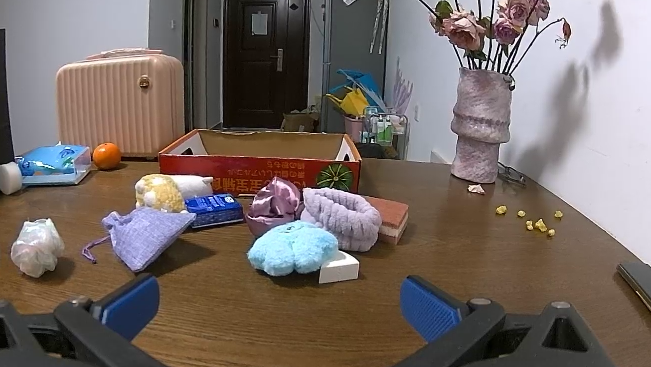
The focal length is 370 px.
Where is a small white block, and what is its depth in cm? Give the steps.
Location: (339, 268)
Opposite edges: (336, 251), (340, 281)
Size in the image = sqrt((340 - 336)^2 + (281 - 251)^2) = 30 px
Real size ≈ 3.3 cm
Depth = focal length * real size / size in the image = 370 * 3.3 / 30 = 40.7 cm
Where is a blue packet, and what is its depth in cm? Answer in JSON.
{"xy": [215, 209], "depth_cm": 49.4}
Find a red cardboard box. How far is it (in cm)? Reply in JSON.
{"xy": [260, 167], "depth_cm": 58.1}
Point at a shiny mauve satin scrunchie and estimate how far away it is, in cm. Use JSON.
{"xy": [273, 207], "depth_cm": 44.1}
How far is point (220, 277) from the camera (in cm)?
38.6
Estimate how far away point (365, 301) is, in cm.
34.9
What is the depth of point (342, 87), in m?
2.987
